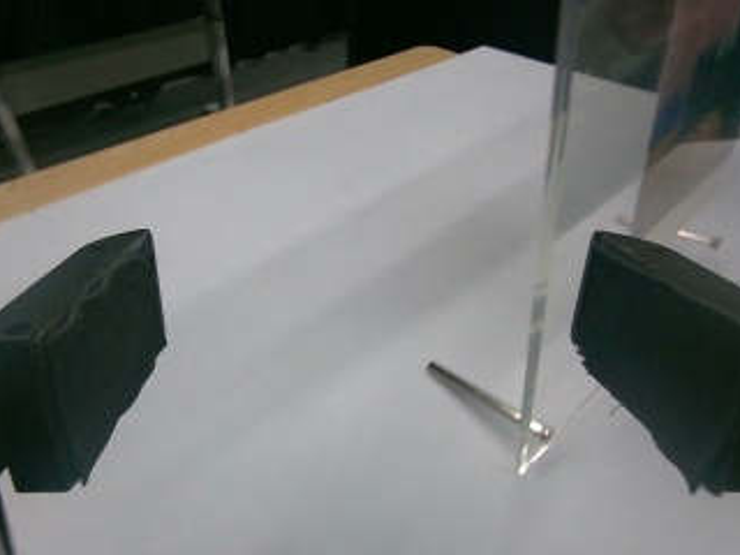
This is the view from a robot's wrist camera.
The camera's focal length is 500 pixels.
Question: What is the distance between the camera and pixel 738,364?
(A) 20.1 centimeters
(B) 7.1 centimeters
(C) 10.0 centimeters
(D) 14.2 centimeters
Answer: (B)

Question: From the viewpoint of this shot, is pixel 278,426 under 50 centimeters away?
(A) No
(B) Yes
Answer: (B)

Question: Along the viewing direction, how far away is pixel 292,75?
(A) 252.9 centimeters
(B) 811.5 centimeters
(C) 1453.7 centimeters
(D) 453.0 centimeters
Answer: (A)

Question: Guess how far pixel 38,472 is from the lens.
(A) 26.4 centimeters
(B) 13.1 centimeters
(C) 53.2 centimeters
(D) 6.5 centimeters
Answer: (D)

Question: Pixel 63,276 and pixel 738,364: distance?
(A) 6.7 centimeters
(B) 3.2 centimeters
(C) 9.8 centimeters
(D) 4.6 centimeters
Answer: (C)

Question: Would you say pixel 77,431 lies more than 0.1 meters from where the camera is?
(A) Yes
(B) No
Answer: (B)

